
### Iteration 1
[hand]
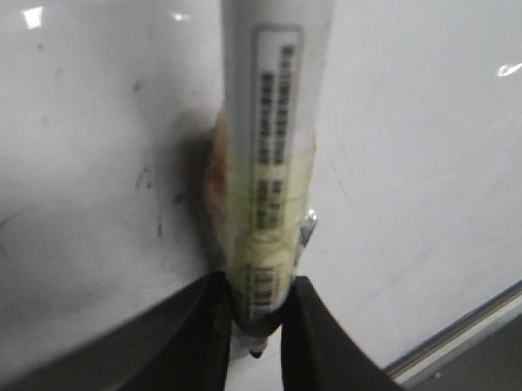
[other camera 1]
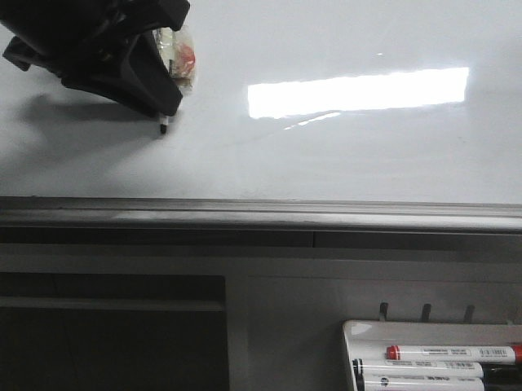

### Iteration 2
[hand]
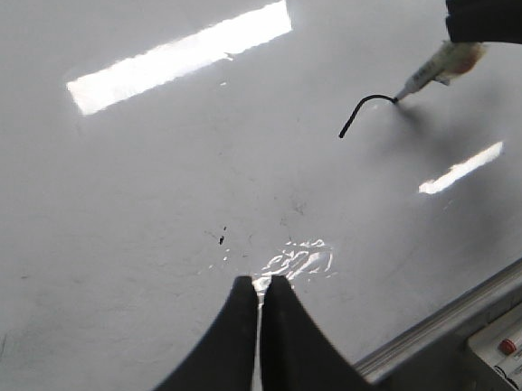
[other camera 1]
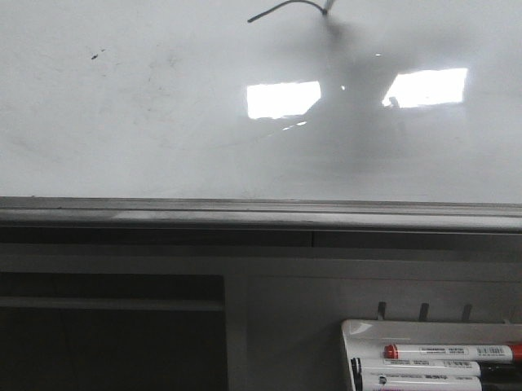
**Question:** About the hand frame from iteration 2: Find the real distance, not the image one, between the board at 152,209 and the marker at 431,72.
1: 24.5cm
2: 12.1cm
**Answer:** 1

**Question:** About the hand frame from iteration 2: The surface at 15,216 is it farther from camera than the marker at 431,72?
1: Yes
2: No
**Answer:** 2

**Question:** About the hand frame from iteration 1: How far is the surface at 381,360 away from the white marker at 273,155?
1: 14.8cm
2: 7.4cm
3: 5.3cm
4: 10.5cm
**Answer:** 1

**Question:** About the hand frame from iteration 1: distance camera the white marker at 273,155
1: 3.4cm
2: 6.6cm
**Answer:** 2

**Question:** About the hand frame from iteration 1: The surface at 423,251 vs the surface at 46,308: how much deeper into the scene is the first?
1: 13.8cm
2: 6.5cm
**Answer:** 2

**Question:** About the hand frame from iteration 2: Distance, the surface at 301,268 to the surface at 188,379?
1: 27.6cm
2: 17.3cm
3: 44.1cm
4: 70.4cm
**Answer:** 1

